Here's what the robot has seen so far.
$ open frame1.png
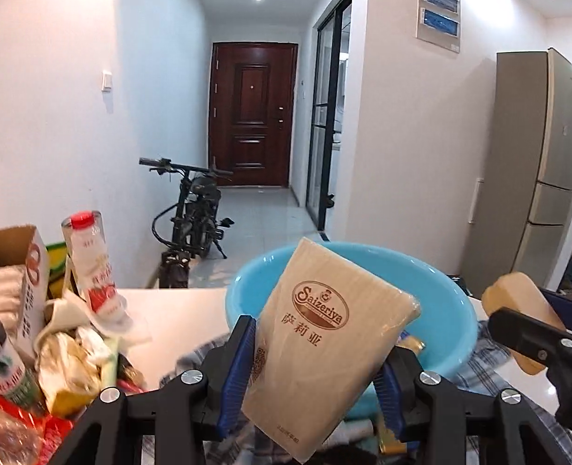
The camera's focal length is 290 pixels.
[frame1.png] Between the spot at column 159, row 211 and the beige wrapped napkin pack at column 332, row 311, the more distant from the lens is the spot at column 159, row 211.
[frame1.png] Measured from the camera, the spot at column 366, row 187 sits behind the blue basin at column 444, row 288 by 47.7 inches.
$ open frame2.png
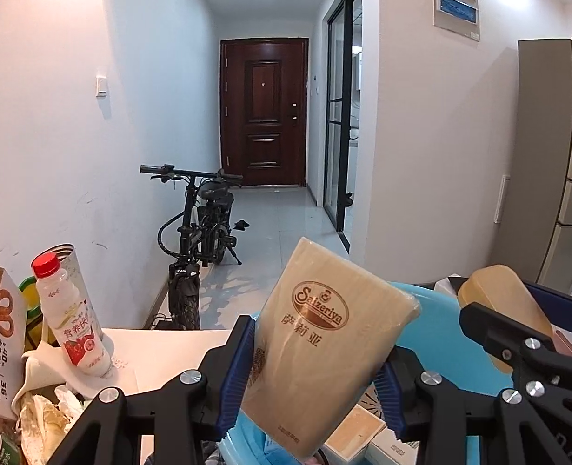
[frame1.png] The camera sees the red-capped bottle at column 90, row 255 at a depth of 13.9 inches.
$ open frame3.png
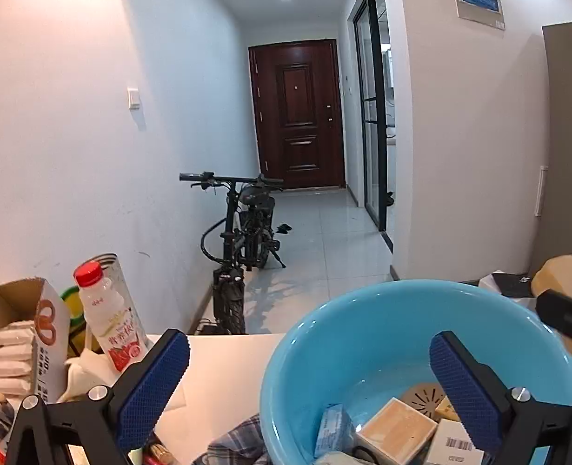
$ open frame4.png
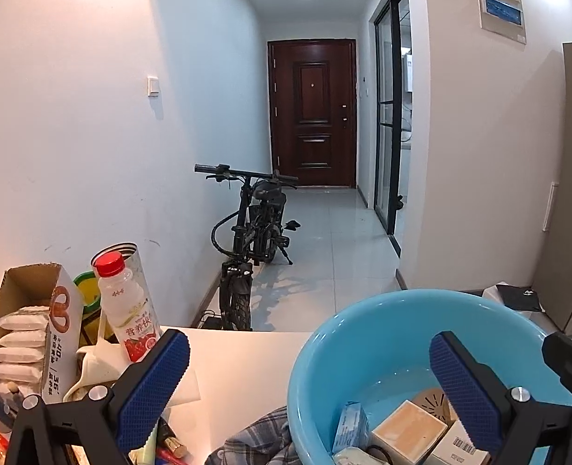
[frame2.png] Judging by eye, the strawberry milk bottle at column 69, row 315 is 10.9 inches from the camera.
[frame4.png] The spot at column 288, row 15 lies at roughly 112.2 inches from the camera.
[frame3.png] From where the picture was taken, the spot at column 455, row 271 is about 58.8 inches away.
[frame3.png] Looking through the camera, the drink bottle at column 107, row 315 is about 11.9 inches away.
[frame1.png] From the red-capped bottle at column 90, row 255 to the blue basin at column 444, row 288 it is 20.2 inches.
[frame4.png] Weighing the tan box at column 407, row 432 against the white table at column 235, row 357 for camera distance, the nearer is the tan box.
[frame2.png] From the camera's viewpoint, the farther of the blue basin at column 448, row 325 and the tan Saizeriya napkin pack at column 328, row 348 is the blue basin.
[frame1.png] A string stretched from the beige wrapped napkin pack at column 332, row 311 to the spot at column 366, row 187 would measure 61.2 inches.
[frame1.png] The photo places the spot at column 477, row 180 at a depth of 62.5 inches.
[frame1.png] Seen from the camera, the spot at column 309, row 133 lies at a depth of 121.6 inches.
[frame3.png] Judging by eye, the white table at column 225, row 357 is 15.7 inches from the camera.
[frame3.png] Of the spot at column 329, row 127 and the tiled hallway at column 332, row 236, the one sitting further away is the spot at column 329, row 127.
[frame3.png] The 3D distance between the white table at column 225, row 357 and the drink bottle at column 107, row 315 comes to 7.4 inches.
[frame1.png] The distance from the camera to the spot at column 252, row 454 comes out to 8.5 inches.
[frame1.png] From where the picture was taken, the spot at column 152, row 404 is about 2.5 inches away.
